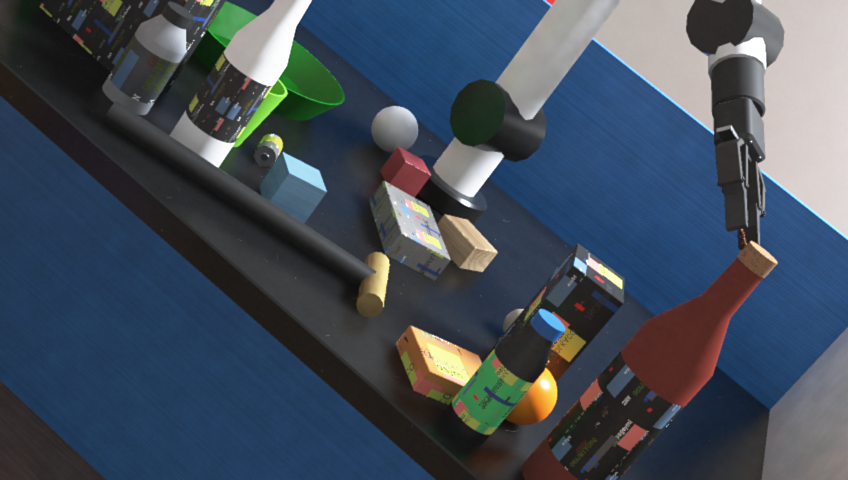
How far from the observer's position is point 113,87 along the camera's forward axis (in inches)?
47.85

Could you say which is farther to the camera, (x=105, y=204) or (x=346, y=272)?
(x=105, y=204)

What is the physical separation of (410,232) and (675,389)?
1.388 feet

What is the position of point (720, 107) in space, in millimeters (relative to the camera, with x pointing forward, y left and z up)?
(1429, -362, 162)

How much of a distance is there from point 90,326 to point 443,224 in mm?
980

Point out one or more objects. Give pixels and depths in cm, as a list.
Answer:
- bottle [149, 60]: 120.0 cm
- cube [405, 172]: 154.6 cm

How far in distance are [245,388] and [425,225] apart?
0.82 m

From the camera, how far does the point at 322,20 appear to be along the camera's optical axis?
1959 millimetres

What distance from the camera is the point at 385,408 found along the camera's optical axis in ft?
3.47

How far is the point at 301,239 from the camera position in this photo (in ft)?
3.90

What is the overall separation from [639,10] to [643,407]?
539.1 cm

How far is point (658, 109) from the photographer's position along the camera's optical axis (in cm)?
180.9

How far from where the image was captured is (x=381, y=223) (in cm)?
139.2

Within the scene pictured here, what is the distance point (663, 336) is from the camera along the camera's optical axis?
1.03 metres

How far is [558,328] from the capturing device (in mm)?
1055

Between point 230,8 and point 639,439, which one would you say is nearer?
point 639,439

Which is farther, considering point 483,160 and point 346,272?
point 483,160

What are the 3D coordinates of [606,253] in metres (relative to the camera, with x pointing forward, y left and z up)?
(1.867, -0.291, -0.022)
